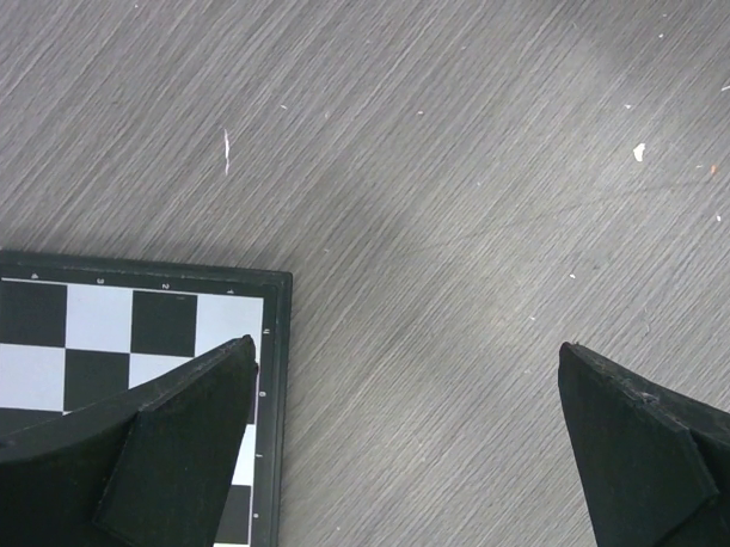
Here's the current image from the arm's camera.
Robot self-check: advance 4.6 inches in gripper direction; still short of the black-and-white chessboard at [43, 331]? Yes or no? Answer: no
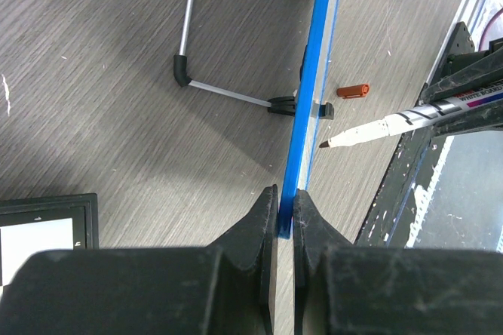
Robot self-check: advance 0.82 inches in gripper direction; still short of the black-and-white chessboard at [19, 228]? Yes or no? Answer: no
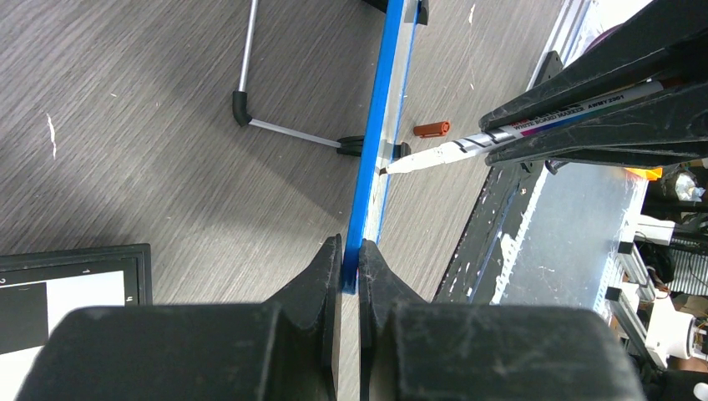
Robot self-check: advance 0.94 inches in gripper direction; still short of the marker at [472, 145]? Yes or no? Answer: yes
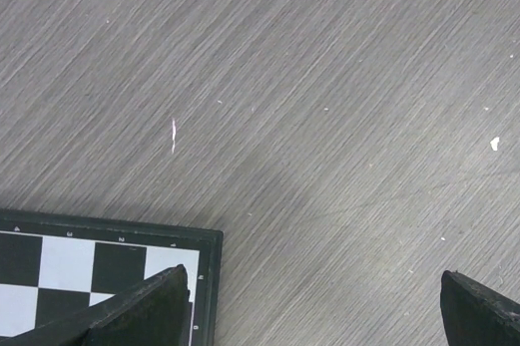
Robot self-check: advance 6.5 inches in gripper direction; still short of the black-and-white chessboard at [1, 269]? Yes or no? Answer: no
